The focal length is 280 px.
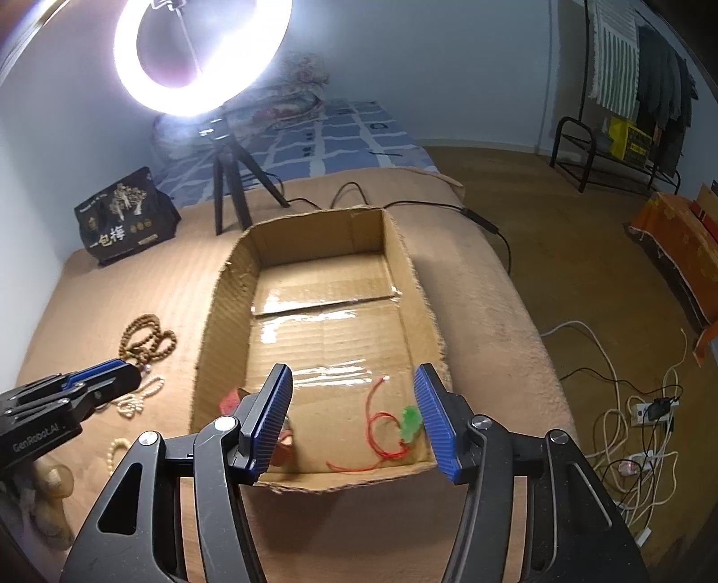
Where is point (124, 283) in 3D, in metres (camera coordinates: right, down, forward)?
(-0.408, -0.026, 0.368)

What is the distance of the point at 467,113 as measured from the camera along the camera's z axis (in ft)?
4.172

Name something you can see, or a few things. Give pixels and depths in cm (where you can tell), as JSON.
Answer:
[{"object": "clothes rack", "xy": [592, 153]}, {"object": "ring light", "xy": [197, 58]}, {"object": "green pendant", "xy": [406, 424], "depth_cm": 19.1}, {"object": "black tripod", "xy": [238, 196], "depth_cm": 33.0}, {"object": "red woven band", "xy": [231, 399]}, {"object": "black printed bag", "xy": [125, 215], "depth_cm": 37.8}]

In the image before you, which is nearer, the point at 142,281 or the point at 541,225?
the point at 142,281

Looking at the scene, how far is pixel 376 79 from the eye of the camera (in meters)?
1.132

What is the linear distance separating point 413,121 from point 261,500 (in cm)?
170.6

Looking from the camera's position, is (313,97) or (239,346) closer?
(239,346)

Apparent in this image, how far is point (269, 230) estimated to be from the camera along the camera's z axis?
0.300 m

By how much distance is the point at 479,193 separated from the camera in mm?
1057

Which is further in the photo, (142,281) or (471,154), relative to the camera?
(471,154)

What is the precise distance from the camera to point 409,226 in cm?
37.3

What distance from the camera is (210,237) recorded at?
1.359 ft

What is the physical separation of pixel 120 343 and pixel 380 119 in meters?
1.018

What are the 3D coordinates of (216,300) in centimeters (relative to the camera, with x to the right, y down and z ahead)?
(-12.5, 0.2, 23.1)

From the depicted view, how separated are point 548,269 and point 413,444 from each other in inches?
32.92

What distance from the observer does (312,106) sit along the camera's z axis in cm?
86.1

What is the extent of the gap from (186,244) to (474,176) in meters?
1.261

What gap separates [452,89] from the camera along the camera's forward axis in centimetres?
116.0
